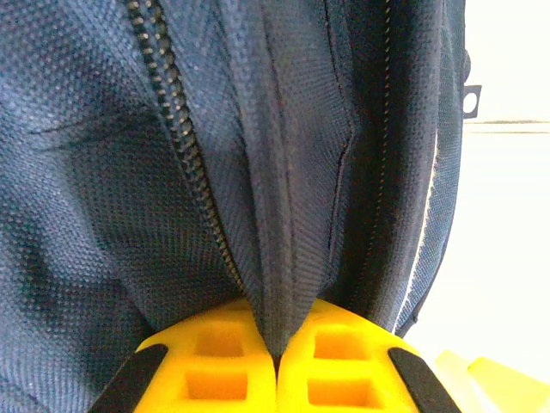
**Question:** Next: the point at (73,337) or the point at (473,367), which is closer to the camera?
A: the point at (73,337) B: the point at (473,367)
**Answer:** A

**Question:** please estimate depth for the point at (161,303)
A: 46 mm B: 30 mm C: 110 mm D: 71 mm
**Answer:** D

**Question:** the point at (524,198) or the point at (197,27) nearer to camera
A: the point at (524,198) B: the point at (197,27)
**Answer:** B

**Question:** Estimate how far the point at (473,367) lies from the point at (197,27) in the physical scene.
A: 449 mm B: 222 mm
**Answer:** B

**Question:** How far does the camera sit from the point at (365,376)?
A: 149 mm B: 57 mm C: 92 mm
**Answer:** B

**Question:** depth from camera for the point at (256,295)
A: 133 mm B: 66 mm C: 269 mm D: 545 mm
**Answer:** B

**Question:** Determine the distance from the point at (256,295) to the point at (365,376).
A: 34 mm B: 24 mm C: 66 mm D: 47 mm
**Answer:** B

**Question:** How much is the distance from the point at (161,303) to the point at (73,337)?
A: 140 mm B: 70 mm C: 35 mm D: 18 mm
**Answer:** D

